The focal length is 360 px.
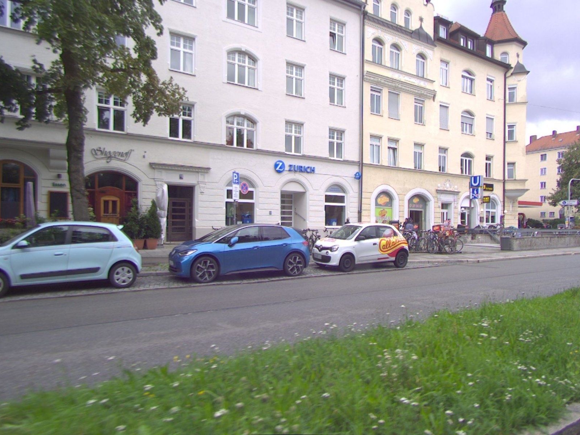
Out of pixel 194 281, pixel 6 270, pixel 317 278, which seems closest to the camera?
pixel 6 270

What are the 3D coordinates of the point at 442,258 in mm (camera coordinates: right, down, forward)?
(6352, 1635, 14884)

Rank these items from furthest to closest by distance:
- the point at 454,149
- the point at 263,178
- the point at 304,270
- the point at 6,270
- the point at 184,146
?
the point at 454,149 → the point at 263,178 → the point at 184,146 → the point at 304,270 → the point at 6,270

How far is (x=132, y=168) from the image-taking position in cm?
1764

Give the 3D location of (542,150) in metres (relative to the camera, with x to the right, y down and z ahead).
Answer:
(52.92, -13.42, 74.83)

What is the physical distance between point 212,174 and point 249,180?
2.27 metres

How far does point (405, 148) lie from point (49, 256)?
25023 millimetres

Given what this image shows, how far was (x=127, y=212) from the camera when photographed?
51.1 ft

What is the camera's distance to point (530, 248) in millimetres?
19460

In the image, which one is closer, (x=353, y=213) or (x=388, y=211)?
(x=353, y=213)

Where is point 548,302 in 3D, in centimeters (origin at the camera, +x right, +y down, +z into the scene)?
(313, 99, 432)

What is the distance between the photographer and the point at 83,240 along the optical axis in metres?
8.20

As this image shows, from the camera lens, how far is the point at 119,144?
17397 mm

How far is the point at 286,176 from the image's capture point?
22079 mm

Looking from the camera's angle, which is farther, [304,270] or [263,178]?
[263,178]

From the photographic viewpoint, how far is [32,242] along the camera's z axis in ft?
25.2

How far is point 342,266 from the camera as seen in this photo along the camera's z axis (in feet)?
39.1

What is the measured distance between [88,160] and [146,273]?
9.18 meters

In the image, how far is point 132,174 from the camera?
17.7 m

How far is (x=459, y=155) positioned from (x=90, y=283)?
100 ft

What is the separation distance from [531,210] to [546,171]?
322 inches

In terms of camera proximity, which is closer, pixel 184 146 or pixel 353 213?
pixel 184 146

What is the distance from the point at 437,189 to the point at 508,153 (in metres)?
10.4
